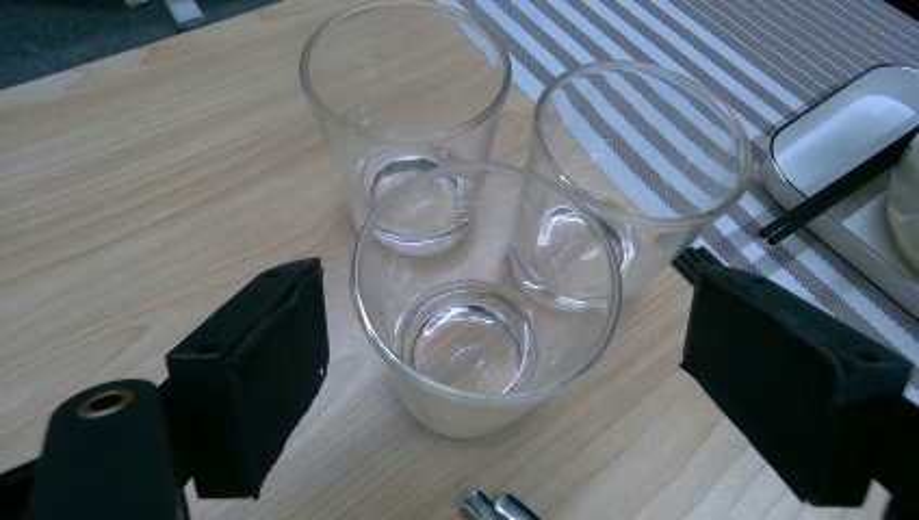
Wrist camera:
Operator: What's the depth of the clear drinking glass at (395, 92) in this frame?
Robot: 8.4 inches
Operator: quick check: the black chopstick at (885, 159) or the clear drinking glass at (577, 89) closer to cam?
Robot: The clear drinking glass
